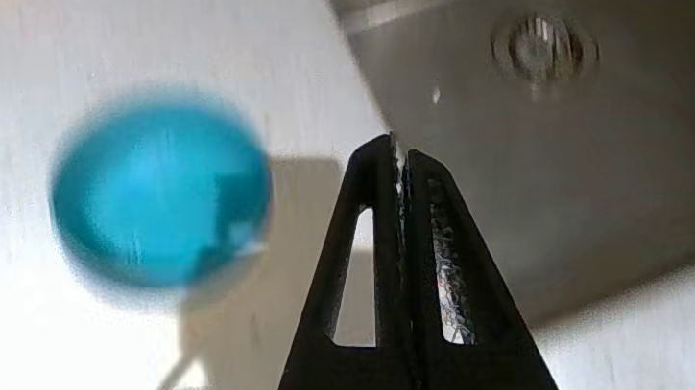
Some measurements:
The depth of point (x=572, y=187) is 64 centimeters.
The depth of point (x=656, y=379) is 35 centimeters.
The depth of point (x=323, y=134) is 41 centimeters.
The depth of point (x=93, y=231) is 36 centimeters.
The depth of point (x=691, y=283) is 37 centimeters.
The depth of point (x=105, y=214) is 37 centimeters.
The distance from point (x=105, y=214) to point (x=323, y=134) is 15 centimeters.
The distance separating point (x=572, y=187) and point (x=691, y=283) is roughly 28 centimeters.
